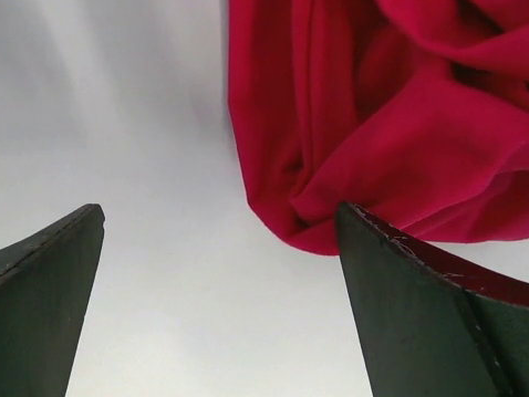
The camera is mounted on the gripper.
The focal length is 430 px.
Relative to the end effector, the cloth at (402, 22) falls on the right.
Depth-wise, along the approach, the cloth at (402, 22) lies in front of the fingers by 2.7 cm.
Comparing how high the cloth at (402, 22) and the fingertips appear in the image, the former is higher.
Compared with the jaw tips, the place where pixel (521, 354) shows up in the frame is lower.
